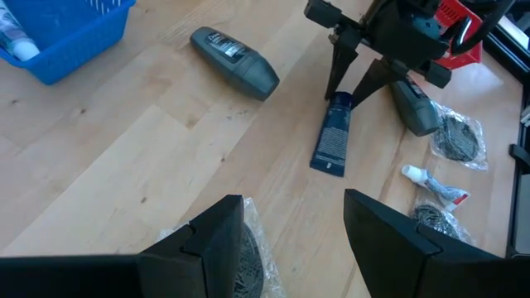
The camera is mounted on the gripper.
If a robot that mixes up left and right were told to grab the one on the left in this view, which of the white cap at column 416, row 174 or the white toiletry tube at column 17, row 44 would it grab?
the white cap
If the white toiletry tube tows the white cap at column 416, row 174 behind it, which way is the pair heading in the image, left or right?
left
Does the white toiletry tube fall short of being as far from the camera as the white cap at column 416, row 174?
yes
Scanning this photo from bottom to top, which of the white cap at column 416, row 174 or the white toiletry tube do you reach last?
the white toiletry tube
Starting at the camera, which would the arm touch after the shorter straight move, the white cap at column 416, row 174 or the white toiletry tube?
the white toiletry tube
If the robot grabbed at the view's centre and missed the blue bin at column 76, row 38, on which side of the blue bin at column 76, row 38 did that attempt land, right or left?
right
